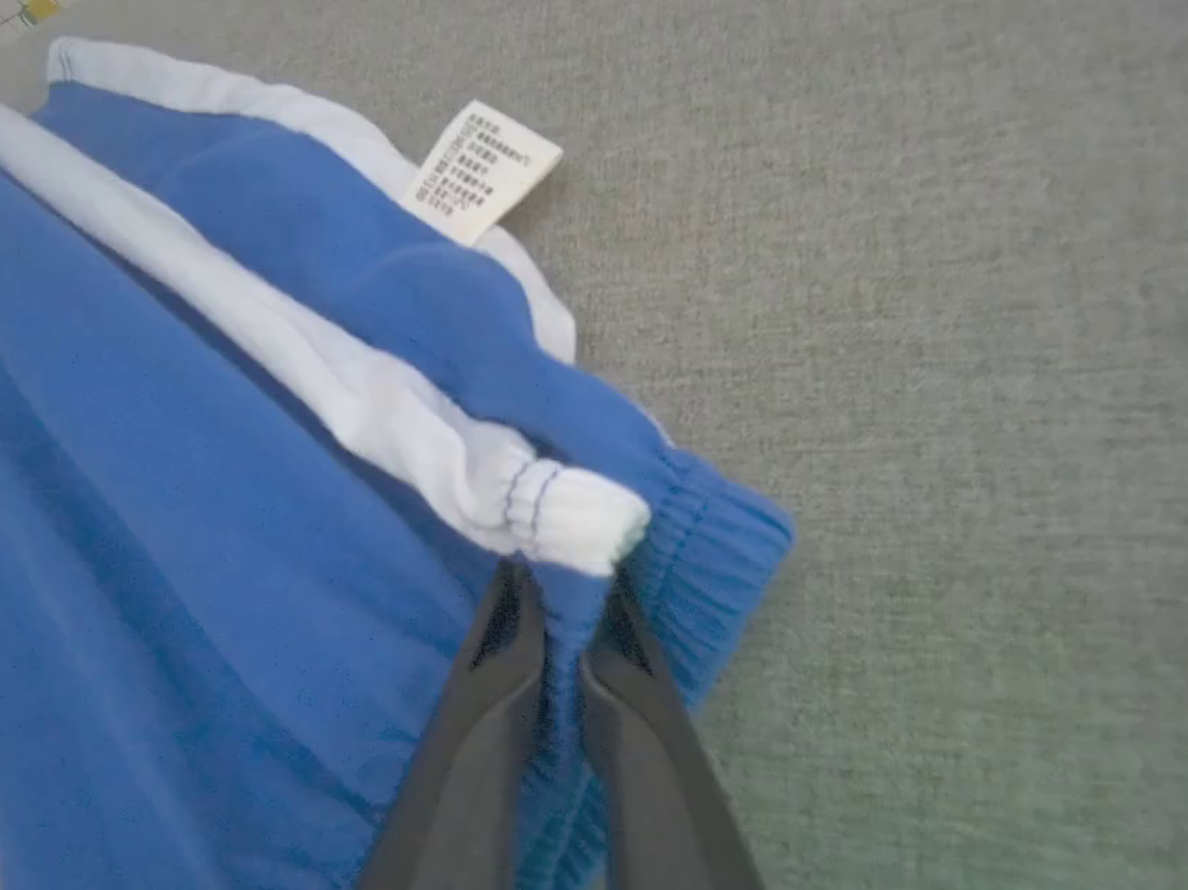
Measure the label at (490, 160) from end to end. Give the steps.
True size ~ 2.7 cm
Endpoints: (442, 231), (517, 122)
Apparent size = sqrt((517 - 442)**2 + (231 - 122)**2) = 132 px
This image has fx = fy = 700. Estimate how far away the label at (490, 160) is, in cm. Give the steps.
Distance = focal length * true size / apparent size = 700 * 2.7 / 132 = 14.3 cm
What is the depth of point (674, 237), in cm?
12.6
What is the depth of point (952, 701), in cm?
9.1
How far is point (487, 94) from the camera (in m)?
0.157
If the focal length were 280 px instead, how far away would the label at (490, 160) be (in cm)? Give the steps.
Distance = focal length * true size / apparent size = 280 * 2.7 / 132 = 5.7 cm
